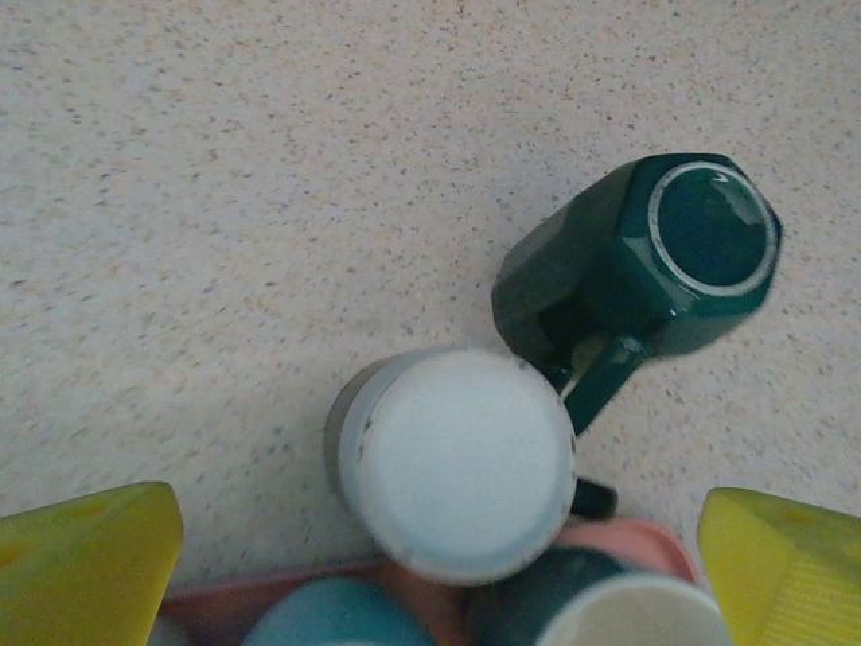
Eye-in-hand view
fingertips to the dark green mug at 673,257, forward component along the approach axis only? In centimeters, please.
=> About 9.2 centimeters.
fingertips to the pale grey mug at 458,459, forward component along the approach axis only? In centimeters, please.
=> About 4.9 centimeters.
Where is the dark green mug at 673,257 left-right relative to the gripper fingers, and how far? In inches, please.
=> Right: 2.9 inches.
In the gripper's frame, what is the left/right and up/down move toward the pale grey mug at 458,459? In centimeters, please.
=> Right: 0.6 centimeters; down: 3.1 centimeters.
